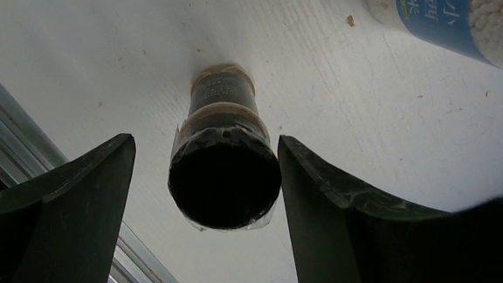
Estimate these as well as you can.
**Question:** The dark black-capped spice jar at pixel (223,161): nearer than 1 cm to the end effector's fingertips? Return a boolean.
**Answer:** false

